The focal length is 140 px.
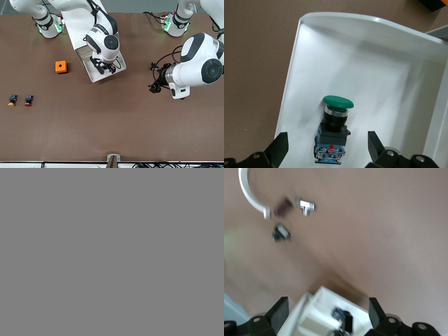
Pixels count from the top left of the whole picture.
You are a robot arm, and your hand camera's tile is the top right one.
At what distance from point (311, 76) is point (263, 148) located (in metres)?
0.187

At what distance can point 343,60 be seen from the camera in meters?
0.184

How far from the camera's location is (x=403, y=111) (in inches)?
8.24

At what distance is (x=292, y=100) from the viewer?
0.567ft

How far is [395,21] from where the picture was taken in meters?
0.280

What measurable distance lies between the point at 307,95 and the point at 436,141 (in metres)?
0.151

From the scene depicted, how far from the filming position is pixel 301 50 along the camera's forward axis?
17.0 cm

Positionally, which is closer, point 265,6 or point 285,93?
point 285,93

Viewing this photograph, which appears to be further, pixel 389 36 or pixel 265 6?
pixel 265 6

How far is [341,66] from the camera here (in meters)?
0.184

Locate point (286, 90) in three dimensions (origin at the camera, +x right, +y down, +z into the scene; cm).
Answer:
(-6.3, 0.7, 17.0)

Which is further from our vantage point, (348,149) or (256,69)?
(256,69)

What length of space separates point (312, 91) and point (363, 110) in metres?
0.080

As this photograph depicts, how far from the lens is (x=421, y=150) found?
22.0cm

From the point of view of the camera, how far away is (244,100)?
23.9 centimetres

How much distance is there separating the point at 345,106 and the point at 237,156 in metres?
0.235

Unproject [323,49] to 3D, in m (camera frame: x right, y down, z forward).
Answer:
(-0.018, -0.046, 0.176)

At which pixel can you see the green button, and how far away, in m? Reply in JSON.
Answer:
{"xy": [335, 123], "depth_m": 0.160}
